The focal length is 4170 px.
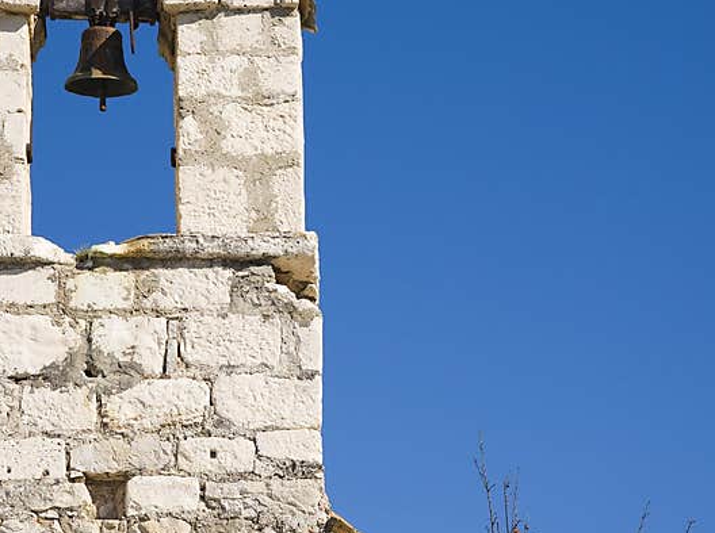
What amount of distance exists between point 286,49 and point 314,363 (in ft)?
5.07

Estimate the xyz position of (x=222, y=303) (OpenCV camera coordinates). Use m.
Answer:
(-0.52, 0.14, 16.00)

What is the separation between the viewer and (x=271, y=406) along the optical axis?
15745 mm

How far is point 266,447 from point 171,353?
0.54 meters

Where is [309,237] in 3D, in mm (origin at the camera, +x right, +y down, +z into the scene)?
(-186, -113, 16164)

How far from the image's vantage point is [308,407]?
51.8 feet

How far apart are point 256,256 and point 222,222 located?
26 cm

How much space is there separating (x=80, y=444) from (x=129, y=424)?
207mm

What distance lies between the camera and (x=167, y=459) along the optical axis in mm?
15578

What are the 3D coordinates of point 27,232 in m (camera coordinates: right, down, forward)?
(-1.28, -0.13, 16.17)

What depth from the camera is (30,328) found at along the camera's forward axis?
51.9ft

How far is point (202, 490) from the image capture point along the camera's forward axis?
50.9ft

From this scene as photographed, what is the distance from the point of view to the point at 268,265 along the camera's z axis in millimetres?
16133

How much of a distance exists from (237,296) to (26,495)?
122 centimetres

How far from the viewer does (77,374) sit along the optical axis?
15.7 m

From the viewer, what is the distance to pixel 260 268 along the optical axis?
16118 mm

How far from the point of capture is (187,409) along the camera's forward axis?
1571 cm

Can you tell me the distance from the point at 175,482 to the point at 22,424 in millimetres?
618
